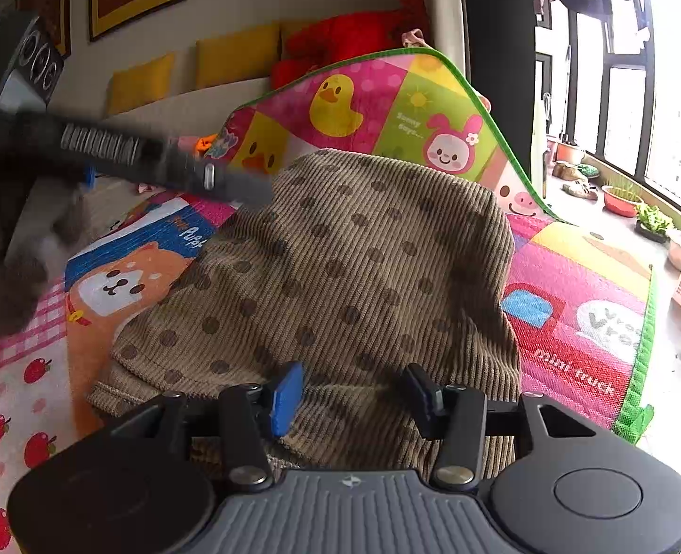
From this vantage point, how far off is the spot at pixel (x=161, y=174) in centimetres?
12.2 centimeters

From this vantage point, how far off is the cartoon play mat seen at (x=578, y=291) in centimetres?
23.7 centimeters

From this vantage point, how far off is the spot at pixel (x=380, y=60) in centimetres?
52.2 centimeters

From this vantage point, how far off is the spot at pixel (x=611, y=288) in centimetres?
23.9 centimeters

